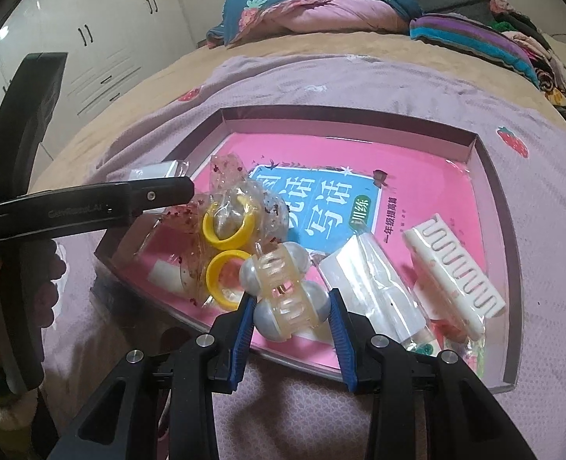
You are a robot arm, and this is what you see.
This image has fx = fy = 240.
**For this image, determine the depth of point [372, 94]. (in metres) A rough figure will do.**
0.30 m or so.

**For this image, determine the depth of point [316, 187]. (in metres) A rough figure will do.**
Its depth is about 0.20 m.

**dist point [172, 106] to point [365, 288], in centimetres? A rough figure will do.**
It comes to 44 cm.

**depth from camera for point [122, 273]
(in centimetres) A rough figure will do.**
I'd say 18 cm.

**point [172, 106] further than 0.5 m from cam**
Nope.

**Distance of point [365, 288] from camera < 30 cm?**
Yep.

